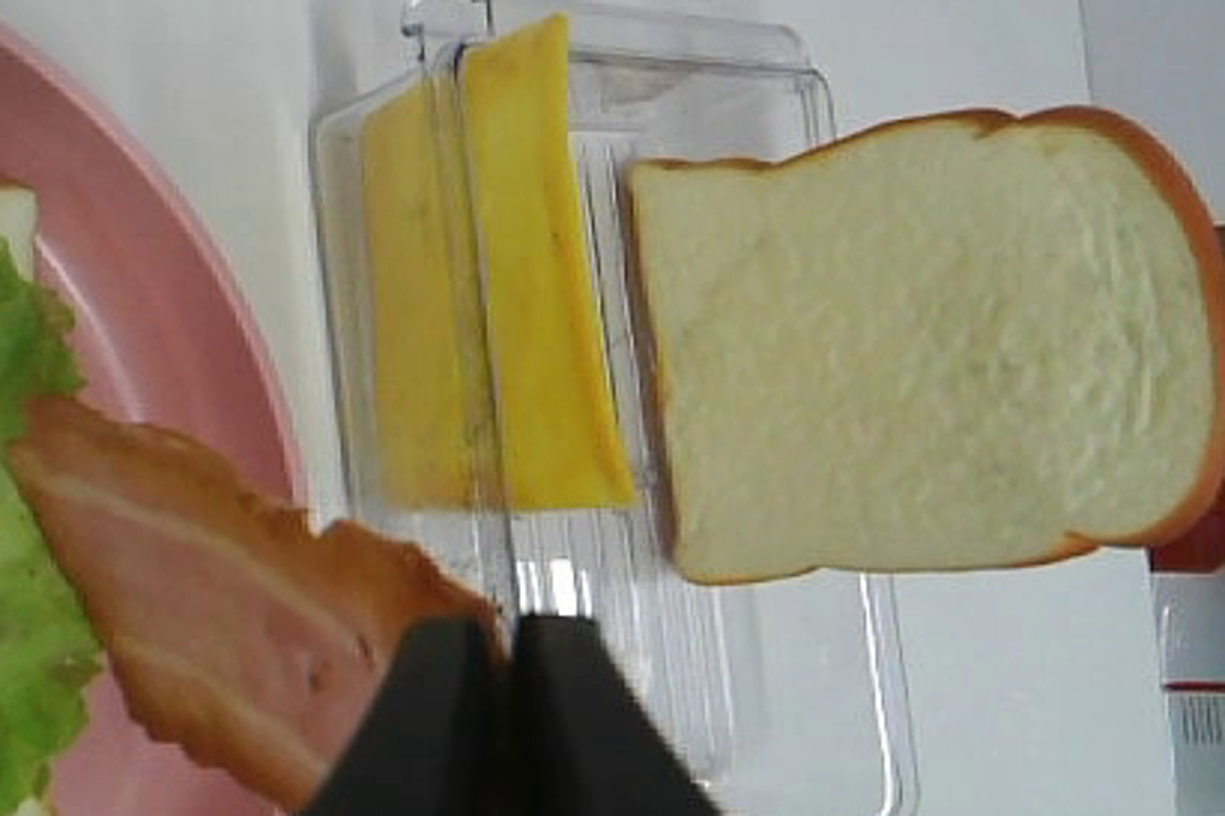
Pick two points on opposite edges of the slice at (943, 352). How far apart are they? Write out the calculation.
Physical size ≈ 10.1 cm
Opposite edges: (915, 121), (970, 566)
Size in pixels = sqrt((970 - 915)^2 + (566 - 121)^2) = 448 px
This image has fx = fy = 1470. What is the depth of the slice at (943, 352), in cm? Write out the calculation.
Depth = focal length * physical size / size in pixels = 1470 * 10.1 / 448 = 33.1 cm
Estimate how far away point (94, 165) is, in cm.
24.6
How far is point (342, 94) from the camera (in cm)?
32.3
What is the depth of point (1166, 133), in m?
0.591
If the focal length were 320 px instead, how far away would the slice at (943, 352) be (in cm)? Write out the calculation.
Depth = focal length * physical size / size in pixels = 320 * 10.1 / 448 = 7.2 cm
